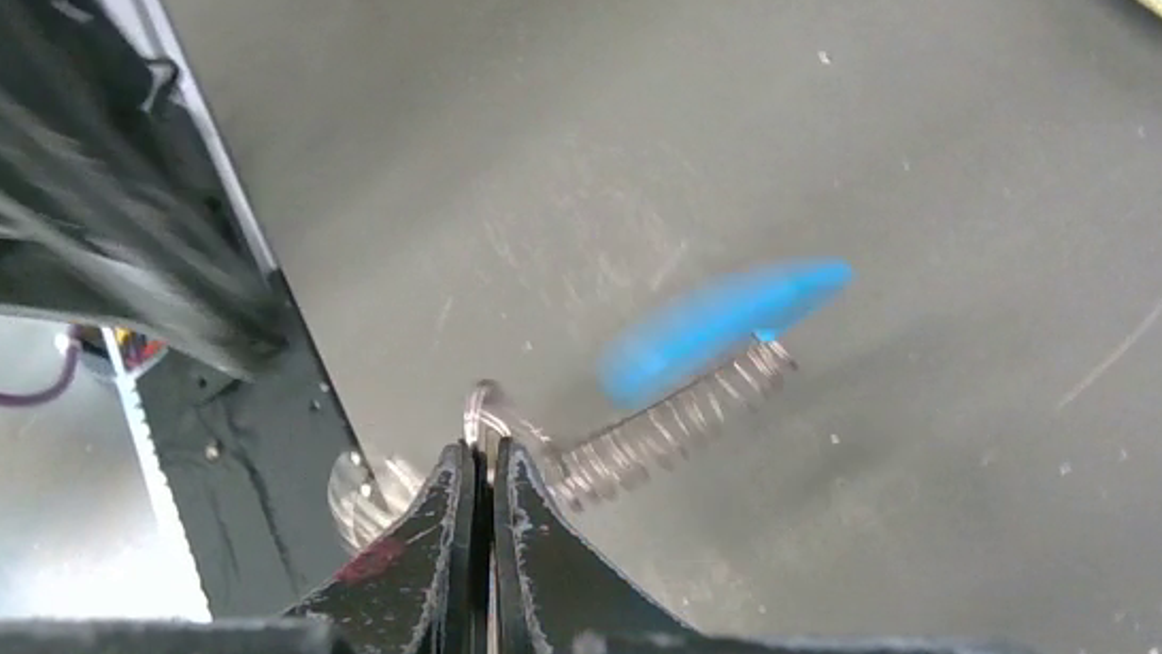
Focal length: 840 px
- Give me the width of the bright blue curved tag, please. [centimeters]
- Approximately 3.0 cm.
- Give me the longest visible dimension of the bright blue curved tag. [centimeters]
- Approximately 11.2 cm.
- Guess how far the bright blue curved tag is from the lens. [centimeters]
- Approximately 36.7 cm.
